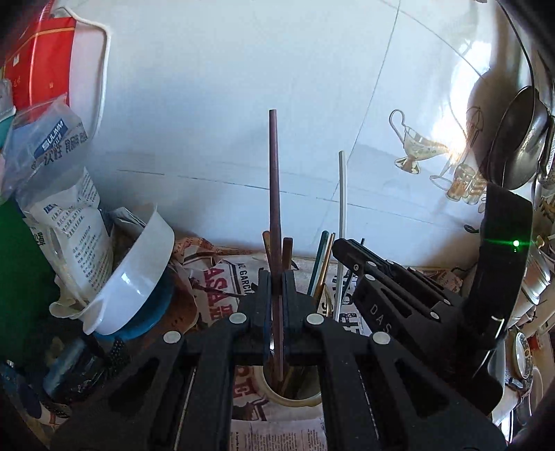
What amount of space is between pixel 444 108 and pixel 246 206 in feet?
1.098

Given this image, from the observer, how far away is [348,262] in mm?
166

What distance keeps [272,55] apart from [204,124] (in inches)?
4.48

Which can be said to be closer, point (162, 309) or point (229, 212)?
point (162, 309)

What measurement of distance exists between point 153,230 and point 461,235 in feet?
1.970

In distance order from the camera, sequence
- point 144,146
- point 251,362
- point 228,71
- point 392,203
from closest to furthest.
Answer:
1. point 251,362
2. point 228,71
3. point 144,146
4. point 392,203

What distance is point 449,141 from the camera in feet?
0.763

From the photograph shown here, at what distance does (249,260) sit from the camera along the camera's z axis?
33.7 cm

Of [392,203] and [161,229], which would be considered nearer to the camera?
[161,229]

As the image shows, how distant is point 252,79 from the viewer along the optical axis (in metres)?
0.195

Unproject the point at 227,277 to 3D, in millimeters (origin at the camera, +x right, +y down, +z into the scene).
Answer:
(-89, 96, 363)

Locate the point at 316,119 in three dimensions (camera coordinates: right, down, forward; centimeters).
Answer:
(4.6, -12.3, 22.9)

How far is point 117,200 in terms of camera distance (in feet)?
0.939

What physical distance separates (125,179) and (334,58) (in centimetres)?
33.1

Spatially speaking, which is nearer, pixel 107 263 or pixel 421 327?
pixel 421 327

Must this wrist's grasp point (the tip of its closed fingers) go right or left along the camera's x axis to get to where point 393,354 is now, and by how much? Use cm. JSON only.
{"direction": "right", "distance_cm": 4.0}

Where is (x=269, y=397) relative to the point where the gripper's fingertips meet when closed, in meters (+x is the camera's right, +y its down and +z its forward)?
(-0.009, 0.143, 0.034)

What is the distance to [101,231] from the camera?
0.187 meters

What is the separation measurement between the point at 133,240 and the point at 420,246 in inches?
20.79

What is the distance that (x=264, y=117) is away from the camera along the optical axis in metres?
0.227

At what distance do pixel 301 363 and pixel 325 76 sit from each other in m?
0.254

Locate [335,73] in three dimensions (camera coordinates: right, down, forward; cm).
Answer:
(6.5, -16.9, 19.0)

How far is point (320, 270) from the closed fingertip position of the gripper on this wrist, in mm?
93

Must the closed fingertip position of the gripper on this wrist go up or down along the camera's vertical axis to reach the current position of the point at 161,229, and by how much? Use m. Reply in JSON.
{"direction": "up", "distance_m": 0.028}

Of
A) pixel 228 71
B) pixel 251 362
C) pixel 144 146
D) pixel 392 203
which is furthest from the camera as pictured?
pixel 392 203

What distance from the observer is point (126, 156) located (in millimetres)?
241

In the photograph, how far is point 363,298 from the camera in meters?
0.119
